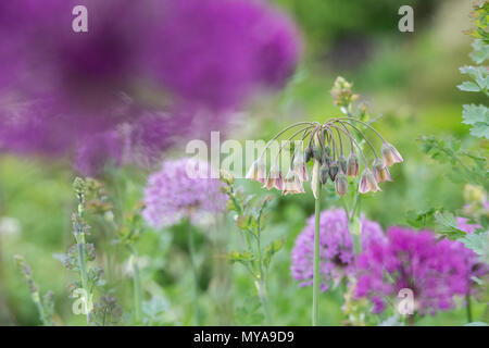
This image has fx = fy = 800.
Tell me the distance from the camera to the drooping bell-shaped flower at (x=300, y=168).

Approximately 577 mm

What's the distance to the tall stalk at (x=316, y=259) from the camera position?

Approximately 592 mm

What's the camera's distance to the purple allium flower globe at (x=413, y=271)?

Approximately 662 mm

